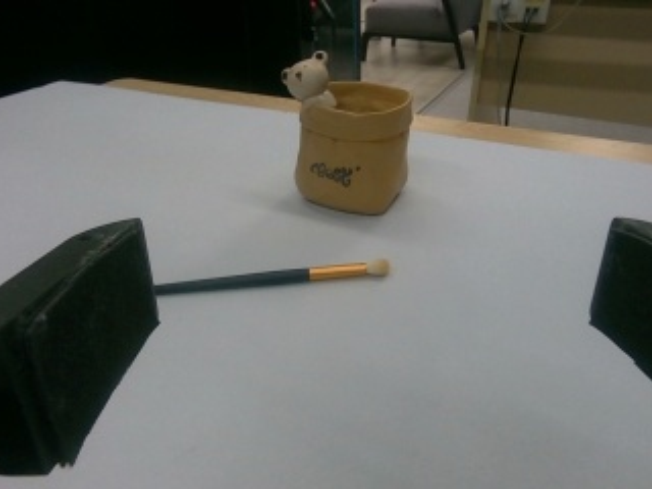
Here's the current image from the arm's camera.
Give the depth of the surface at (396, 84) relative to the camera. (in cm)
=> 286.8
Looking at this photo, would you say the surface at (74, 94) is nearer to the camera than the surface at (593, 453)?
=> no
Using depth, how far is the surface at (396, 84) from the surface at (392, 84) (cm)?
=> 2.6
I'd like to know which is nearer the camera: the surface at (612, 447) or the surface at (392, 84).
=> surface at (612, 447)
